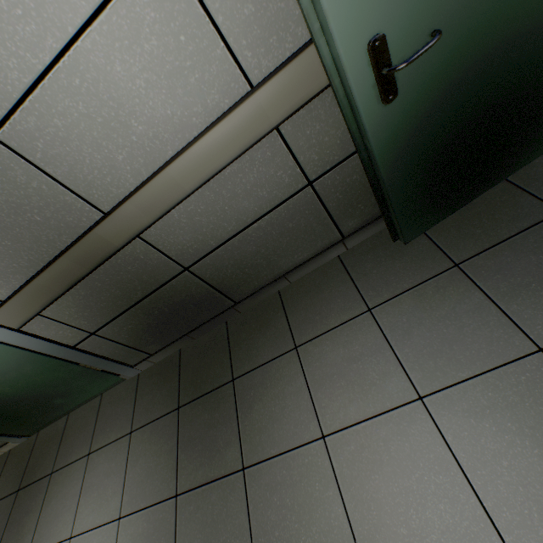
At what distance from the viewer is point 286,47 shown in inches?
41.2

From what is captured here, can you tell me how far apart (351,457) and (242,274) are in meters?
1.18

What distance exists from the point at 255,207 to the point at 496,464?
1.49 meters

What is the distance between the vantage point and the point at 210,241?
161cm

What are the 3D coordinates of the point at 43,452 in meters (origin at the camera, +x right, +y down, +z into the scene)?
(-2.16, 1.72, 2.58)

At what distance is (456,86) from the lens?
3.53 ft

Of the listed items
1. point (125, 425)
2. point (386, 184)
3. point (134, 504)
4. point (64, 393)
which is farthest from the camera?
point (64, 393)

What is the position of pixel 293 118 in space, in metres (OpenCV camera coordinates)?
(0.10, -0.69, 1.23)

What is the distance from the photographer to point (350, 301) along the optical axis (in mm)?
1655

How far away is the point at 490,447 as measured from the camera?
3.35 ft

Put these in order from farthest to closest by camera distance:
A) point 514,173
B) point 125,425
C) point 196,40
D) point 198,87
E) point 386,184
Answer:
point 125,425, point 514,173, point 386,184, point 198,87, point 196,40

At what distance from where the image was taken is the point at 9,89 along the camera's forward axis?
3.17ft

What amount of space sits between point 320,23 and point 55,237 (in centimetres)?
150

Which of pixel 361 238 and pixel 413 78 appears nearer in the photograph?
pixel 413 78

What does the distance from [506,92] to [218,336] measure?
213cm

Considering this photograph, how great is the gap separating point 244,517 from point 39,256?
1.71 metres

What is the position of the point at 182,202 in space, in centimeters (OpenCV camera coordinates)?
(-46, -36, 140)

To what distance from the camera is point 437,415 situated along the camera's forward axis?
1.16m

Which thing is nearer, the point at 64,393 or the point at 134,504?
the point at 134,504

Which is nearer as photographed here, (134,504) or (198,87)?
(198,87)

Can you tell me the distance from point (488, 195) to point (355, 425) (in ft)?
4.74

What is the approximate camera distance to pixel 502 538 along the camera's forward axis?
90cm

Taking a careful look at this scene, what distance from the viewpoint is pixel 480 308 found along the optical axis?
127cm
